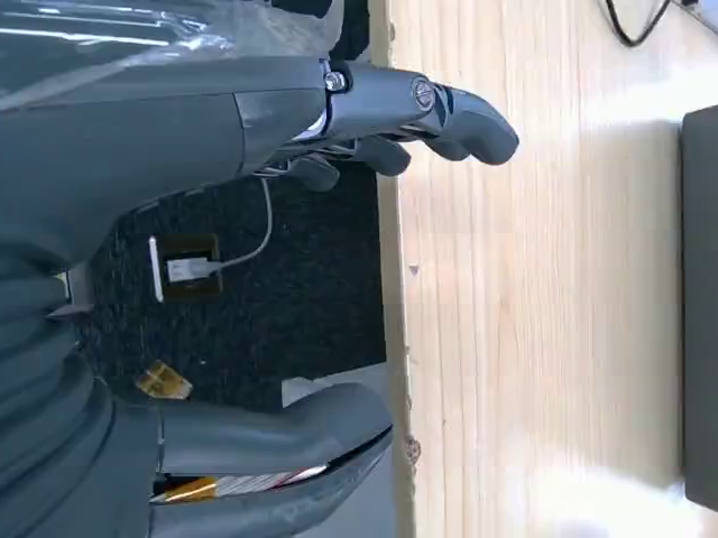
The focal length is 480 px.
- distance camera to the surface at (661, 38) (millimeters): 385
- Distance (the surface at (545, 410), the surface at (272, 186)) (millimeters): 777
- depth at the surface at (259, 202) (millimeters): 955
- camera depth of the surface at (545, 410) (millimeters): 298
